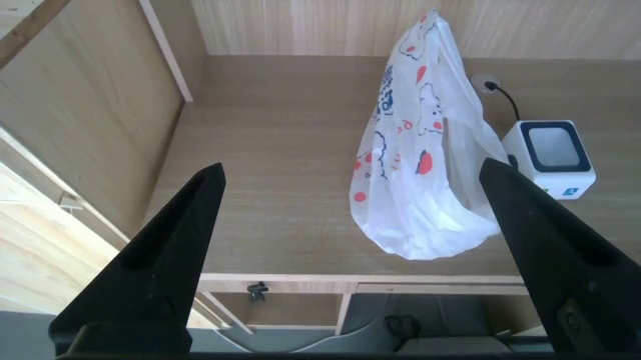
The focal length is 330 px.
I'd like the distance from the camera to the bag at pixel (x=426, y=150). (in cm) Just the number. 39
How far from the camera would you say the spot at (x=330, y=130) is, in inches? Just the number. 23
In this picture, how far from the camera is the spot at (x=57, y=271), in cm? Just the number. 61
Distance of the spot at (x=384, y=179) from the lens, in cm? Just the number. 45
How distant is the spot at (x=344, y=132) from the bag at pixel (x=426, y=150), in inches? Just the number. 9
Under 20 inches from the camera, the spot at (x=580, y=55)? No.
